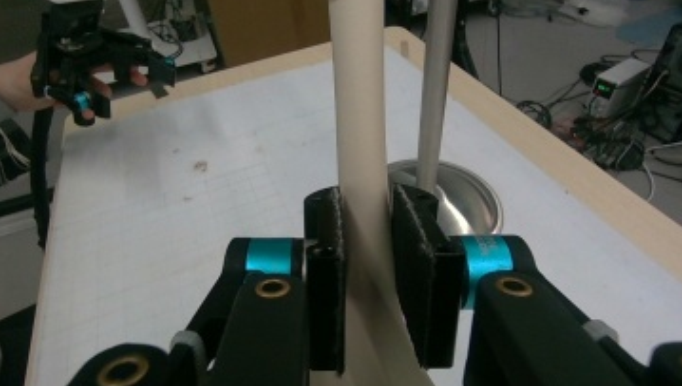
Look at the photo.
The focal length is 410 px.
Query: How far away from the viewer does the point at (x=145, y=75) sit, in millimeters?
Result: Estimated at 490 millimeters.
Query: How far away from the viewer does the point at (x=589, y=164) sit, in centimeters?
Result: Depth: 46.7 centimeters.
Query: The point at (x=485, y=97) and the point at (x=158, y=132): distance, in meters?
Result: Roughly 0.453 meters.
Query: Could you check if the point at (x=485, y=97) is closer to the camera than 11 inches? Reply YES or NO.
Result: NO
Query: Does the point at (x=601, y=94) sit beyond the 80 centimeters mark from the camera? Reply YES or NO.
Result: YES
